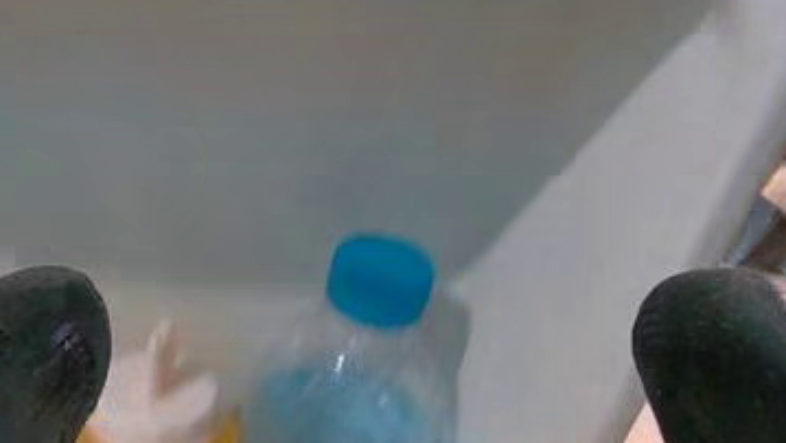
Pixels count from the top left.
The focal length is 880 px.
(1) the blue cap, width
A rough figure will do.
Solution: 1 in
(2) What is the distance between the camera and the blue cap? A rough figure will do.
Solution: 8 in
